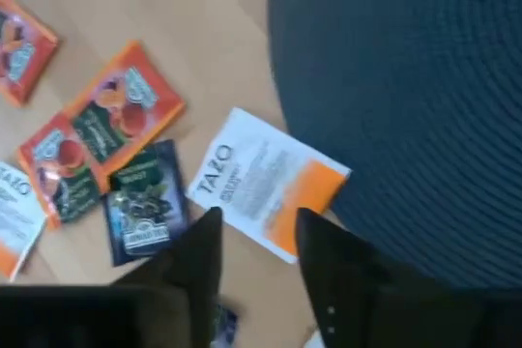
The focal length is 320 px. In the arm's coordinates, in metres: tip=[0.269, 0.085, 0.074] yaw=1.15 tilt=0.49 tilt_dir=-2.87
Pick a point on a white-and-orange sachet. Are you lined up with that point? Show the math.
White-and-orange sachet: at (263, 194)
Going straight down, the gripper lands at: (295, 204)
Error right in the picture ≈ -0.019 m
Error up in the picture ≈ 0.006 m
Picture right, in the arm's axes = (cos(yaw), sin(yaw)) = (cos(1.15), sin(1.15)) = (0.408, 0.913)
Picture up, in the arm's axes = (-sin(yaw), cos(yaw)) = (-0.913, 0.408)
Move = error right · picture right + error up · picture up = -0.019 · (0.408, 0.913) + 0.006 · (-0.913, 0.408) = (-0.013, -0.015) m
Goal = tip + move = (0.269, 0.085) + (-0.013, -0.015) = (0.256, 0.070) m
Length of the move = √((-0.013)² + (-0.015)²) = 0.01985 m
Lined up (within 0.02 m)? 0.01985 < 0.02, so yes
